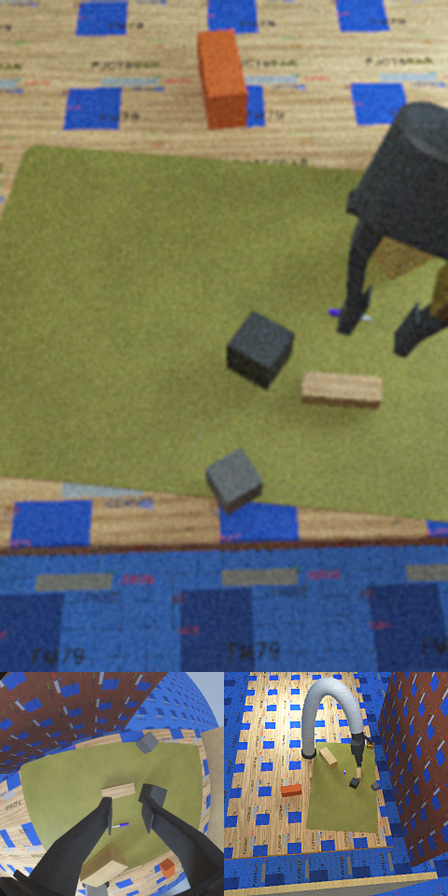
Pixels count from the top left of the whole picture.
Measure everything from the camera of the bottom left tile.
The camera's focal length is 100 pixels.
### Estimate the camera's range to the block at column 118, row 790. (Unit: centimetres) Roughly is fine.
19 centimetres

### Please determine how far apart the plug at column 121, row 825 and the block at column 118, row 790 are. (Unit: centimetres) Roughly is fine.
8 centimetres

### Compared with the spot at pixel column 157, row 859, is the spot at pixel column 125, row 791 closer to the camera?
yes

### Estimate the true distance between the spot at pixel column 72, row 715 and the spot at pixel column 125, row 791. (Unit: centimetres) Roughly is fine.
62 centimetres

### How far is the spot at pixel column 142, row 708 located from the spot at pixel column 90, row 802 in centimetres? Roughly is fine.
141 centimetres

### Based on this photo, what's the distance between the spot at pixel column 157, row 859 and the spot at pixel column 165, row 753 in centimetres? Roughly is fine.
35 centimetres

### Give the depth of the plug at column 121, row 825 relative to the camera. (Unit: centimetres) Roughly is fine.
20 centimetres

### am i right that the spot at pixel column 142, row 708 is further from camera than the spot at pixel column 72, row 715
yes

